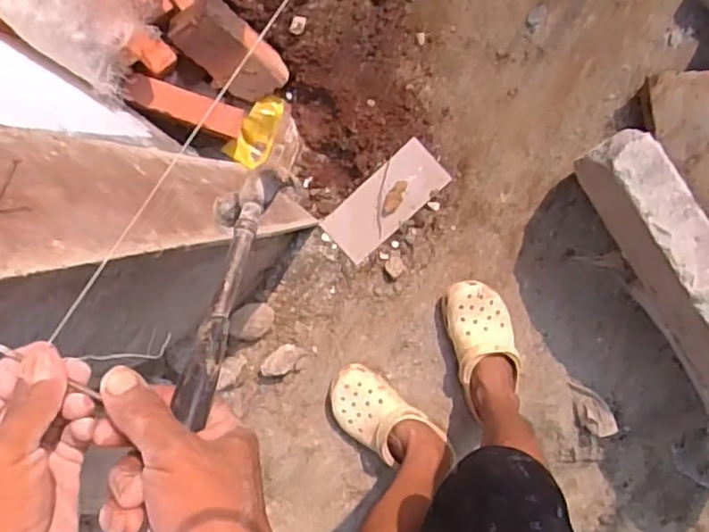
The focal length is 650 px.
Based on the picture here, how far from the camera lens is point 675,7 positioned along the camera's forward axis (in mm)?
1065

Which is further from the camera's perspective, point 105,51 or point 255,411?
point 255,411

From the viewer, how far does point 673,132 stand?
1.029 m

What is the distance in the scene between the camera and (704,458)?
1137mm

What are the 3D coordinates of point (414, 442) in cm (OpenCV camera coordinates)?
(9.8, 28.7, 105.3)

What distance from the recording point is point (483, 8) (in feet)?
3.535

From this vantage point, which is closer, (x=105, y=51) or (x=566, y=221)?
(x=105, y=51)

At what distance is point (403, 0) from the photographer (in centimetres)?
107.6

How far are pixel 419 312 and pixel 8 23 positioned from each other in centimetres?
73.7

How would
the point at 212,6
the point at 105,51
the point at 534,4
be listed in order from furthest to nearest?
the point at 534,4
the point at 212,6
the point at 105,51

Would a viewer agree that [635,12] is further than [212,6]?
Yes

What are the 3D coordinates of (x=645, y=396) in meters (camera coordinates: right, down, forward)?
(0.493, 0.222, 1.097)

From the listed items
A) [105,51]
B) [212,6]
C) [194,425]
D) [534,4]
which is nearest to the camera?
[194,425]

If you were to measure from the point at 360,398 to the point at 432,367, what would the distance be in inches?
5.48

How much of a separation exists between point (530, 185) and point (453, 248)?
0.555 ft

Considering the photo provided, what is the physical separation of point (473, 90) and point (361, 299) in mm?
408

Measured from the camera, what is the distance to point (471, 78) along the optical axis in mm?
1099

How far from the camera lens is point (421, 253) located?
1.133 metres

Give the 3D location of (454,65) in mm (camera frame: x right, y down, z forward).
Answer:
(168, -339, 1094)

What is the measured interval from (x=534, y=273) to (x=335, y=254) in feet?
1.147

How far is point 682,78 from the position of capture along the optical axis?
3.280 feet

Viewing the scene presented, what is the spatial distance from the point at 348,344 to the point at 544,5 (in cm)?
66.1

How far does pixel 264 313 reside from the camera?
1133 millimetres
